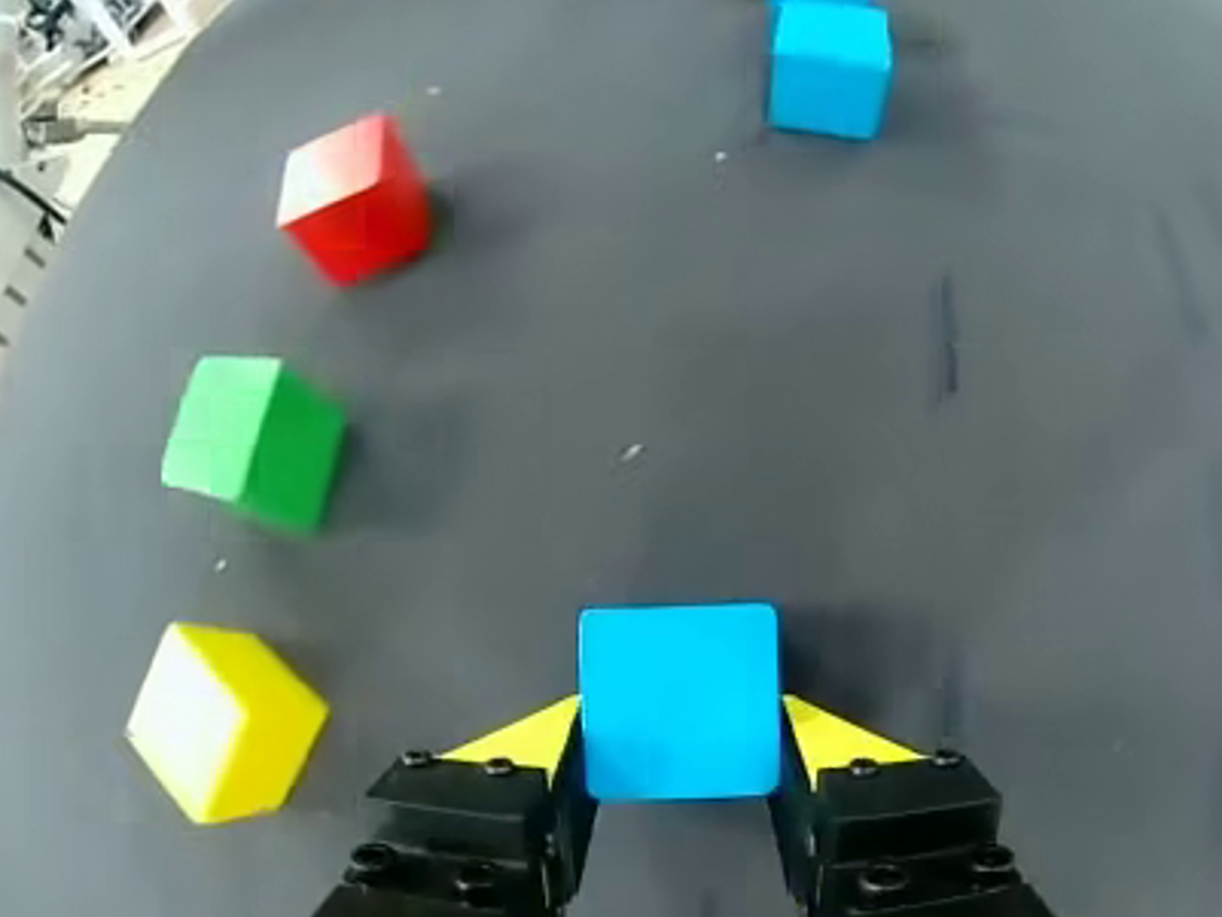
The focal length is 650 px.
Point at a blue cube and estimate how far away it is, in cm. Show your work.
Pixel: (674, 677)
Edge pixels: (583, 705), (778, 700)
Size in pixels = sqrt((778 - 583)^2 + (705 - 700)^2) = 195 px
Actual size ≈ 2.9 cm
Distance from the camera = focal length * actual size / size in pixels = 650 * 2.9 / 195 = 9.7 cm
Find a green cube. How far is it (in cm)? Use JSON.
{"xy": [254, 440], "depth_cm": 10.6}
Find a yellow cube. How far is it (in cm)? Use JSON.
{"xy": [230, 723], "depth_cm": 8.8}
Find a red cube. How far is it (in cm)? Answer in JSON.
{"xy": [351, 187], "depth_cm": 12.5}
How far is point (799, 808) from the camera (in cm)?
7.8
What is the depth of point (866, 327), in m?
0.14
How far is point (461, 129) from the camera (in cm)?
16.8
